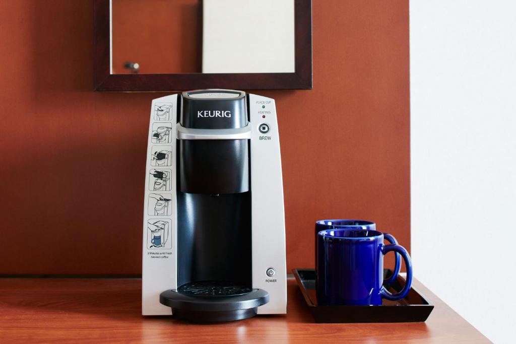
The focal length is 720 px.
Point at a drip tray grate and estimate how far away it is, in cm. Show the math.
Position in the image: (213, 288)
Endpoints: (177, 288), (253, 289)
Size in pixels = √((253 − 177)² + (289 − 288)²) = 76 px
Actual size ≈ 9.3 cm
Distance from the camera = focal length × actual size / size in pixels = 720 × 9.3 / 76 = 88.1 cm
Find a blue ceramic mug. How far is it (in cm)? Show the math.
Position in the image: (356, 264)
Endpoints: (318, 237), (403, 297)
Size in pixels = √((403 − 318)² + (297 − 237)²) = 104 px
Actual size ≈ 12.6 cm
Distance from the camera = focal length × actual size / size in pixels = 720 × 12.6 / 104 = 87.2 cm
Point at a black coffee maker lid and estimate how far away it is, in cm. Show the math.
Position in the image: (213, 109)
Endpoints: (181, 109), (246, 109)
Size in pixels = 246 − 181 = 65 px
Actual size ≈ 7.8 cm
Distance from the camera = focal length × actual size / size in pixels = 720 × 7.8 / 65 = 86.4 cm
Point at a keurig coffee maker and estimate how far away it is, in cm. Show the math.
Position in the image: (214, 209)
Endpoints: (214, 89), (214, 320)
Size in pixels = 320 − 89 = 231 px
Actual size ≈ 28.6 cm
Distance from the camera = focal length × actual size / size in pixels = 720 × 28.6 / 231 = 89.1 cm
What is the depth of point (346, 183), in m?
1.095
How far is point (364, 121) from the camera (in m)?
1.093
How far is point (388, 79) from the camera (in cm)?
109.1
